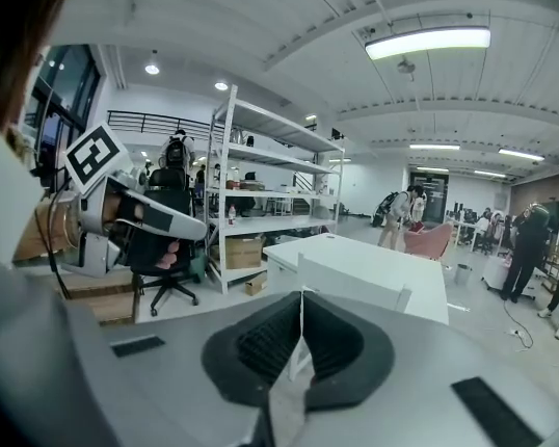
Q1. what is distance of the spot at pixel <399, 293> to the camera
Measure in m. Leave out the unit.
A1. 0.31

Q2. From the camera's point of view, is the spot at pixel <253, 259> more than 1 m away?
A2. Yes

Q3. Tell me the distance from the camera to the spot at pixel <167, 129>. Measure in m. Leave out the unit.
A3. 5.25

Q4. Work out how far the spot at pixel <278, 213> is from the camera's viewpoint. Measure in m. Leave out the unit.
A4. 4.93

Q5. how far away is the spot at pixel <230, 151> from the camera in this shot
Measure in m. Leave out the unit.
A5. 1.55

Q6. is the spot at pixel <210, 281> behind the spot at pixel <356, 169> depth-wise
A6. No

